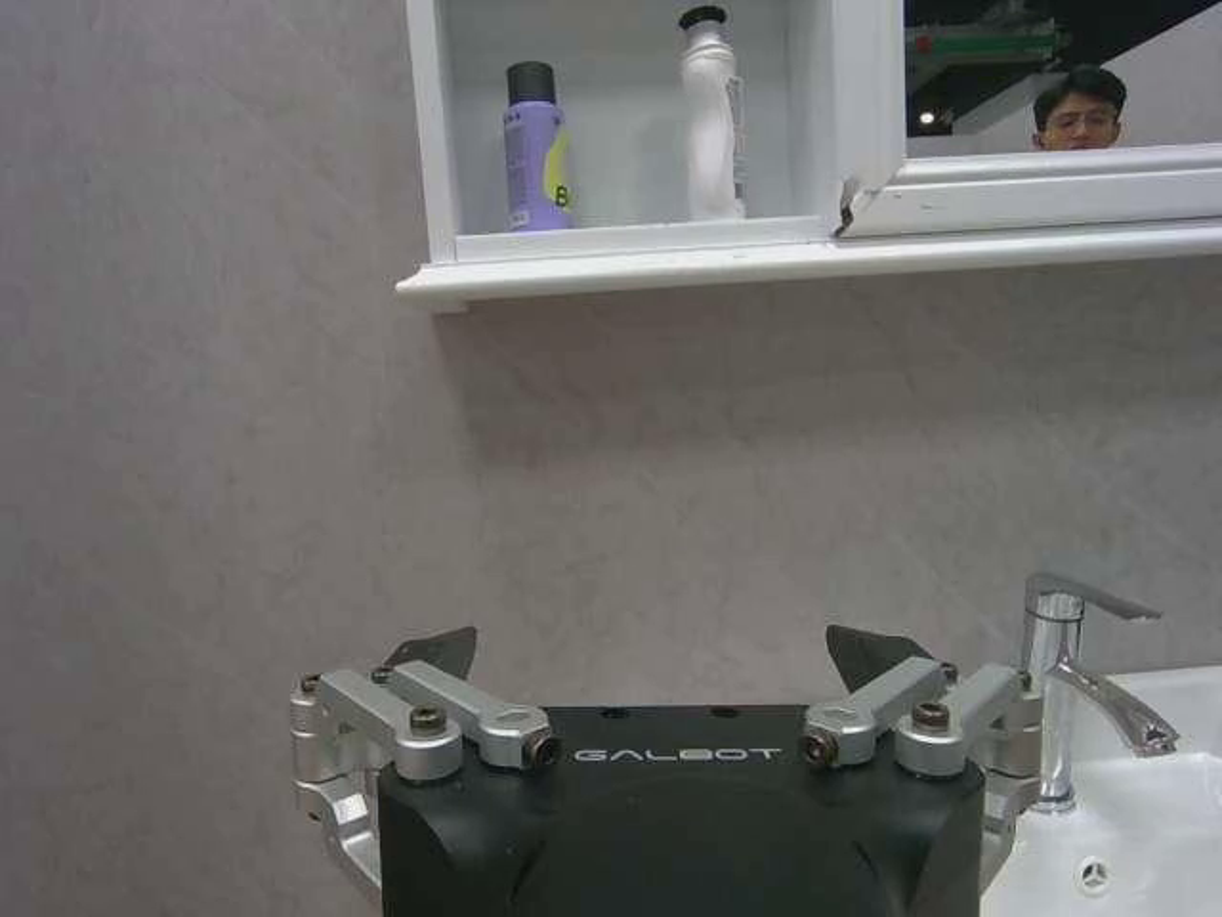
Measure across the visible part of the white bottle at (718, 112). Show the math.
Real size ≈ 3.5 cm
Edge pixels: (689, 114), (741, 111)
Size in pixels = √((741 − 689)² + (114 − 111)²) = 52 px
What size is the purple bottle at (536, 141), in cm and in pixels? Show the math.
Real size ≈ 11.6 cm
Edge pixels: (532, 61), (542, 229)
Size in pixels = √((542 − 532)² + (229 − 61)²) = 168 px
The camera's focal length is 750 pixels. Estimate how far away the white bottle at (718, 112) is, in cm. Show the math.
Distance = focal length × real size / size in pixels = 750 × 3.5 / 52 = 50.5 cm
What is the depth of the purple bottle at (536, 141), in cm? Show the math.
Distance = focal length × real size / size in pixels = 750 × 11.6 / 168 = 51.8 cm
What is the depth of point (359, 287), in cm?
58.7
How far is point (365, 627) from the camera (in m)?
0.623
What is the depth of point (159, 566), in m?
0.605
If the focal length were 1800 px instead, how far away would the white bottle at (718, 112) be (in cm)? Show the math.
Distance = focal length × real size / size in pixels = 1800 × 3.5 / 52 = 121.2 cm
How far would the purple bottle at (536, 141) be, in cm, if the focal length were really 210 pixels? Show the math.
Distance = focal length × real size / size in pixels = 210 × 11.6 / 168 = 14.5 cm
